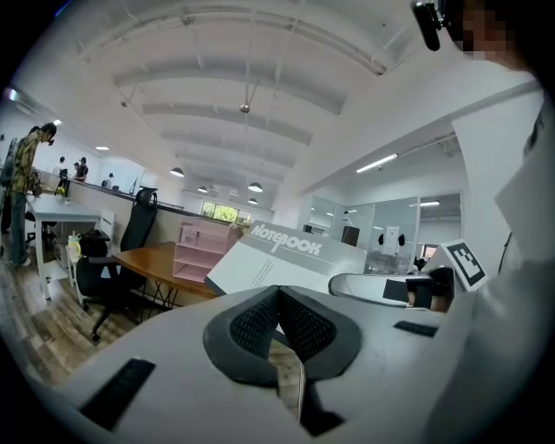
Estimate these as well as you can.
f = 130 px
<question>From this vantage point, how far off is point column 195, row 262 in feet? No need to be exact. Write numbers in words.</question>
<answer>Two feet</answer>
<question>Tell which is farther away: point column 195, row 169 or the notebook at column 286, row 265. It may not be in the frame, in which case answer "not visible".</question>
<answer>Point column 195, row 169</answer>
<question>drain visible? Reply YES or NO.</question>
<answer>NO</answer>
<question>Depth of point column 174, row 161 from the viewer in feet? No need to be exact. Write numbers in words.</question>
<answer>Fifteen feet</answer>
